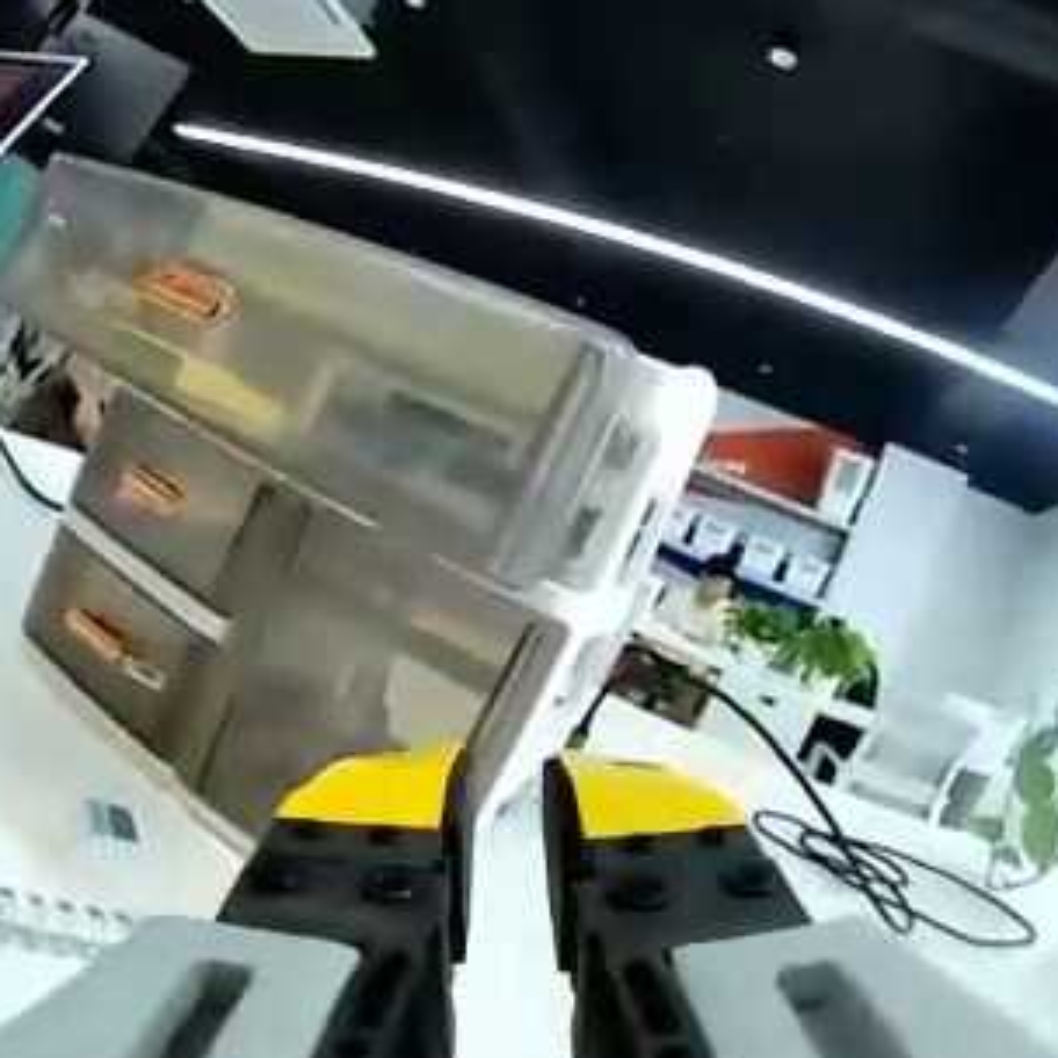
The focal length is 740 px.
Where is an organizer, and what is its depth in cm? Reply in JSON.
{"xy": [408, 391], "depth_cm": 16.0}
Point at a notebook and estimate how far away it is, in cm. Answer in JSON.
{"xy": [22, 854], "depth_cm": 14.9}
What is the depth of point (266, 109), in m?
4.268
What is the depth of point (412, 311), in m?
0.163
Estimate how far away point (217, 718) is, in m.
0.251
